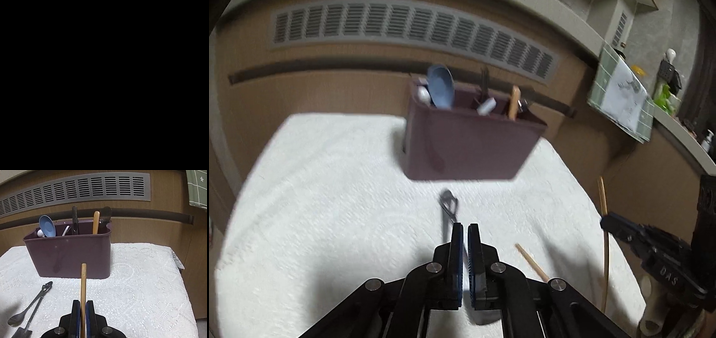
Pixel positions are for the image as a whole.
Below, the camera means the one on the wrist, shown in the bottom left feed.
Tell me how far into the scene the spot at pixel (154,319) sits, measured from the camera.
19.2 centimetres.
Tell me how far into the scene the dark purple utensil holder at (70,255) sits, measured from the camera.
25.7 centimetres.
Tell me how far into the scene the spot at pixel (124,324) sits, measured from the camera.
19.0 centimetres.
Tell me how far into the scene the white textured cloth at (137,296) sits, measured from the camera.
23.8 centimetres.
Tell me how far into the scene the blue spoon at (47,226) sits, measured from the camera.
30.2 centimetres.
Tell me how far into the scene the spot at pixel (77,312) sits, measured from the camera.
9.3 centimetres.
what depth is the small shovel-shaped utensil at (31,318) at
19.7 centimetres.
